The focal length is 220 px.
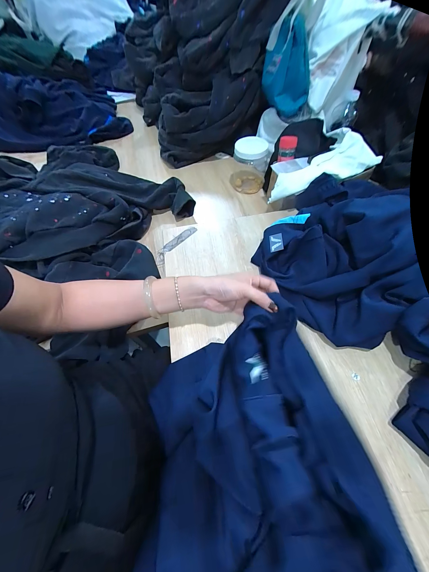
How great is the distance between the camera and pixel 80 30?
1.106m

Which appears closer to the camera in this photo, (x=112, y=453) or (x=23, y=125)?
(x=112, y=453)

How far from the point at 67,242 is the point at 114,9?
5.292 feet

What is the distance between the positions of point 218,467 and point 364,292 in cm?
35.8

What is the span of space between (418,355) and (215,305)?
0.311 metres

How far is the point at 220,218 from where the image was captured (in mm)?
569

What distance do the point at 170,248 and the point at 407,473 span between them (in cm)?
55.1

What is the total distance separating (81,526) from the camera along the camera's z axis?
229 millimetres

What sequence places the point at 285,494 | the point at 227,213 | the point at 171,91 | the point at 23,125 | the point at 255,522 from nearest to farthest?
1. the point at 285,494
2. the point at 255,522
3. the point at 227,213
4. the point at 171,91
5. the point at 23,125

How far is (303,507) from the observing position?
0.763ft

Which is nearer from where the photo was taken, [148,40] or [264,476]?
[264,476]

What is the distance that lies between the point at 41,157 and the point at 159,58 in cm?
54.7

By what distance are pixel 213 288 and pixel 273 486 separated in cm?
24.1

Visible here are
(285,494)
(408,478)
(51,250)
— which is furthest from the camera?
(51,250)

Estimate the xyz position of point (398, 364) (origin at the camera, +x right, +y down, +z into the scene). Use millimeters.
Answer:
(309, 133, 367)

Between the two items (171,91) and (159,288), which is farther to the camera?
(171,91)

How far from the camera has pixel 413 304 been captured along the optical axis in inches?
13.38

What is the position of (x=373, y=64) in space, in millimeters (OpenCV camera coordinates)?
(448, -623, 613)

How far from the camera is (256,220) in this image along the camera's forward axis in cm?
56.0

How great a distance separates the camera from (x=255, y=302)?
0.333 metres

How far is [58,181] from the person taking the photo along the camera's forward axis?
595mm

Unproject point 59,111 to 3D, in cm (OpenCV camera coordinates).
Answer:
(-57.1, -64.3, 80.5)

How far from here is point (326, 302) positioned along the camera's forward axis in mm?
403
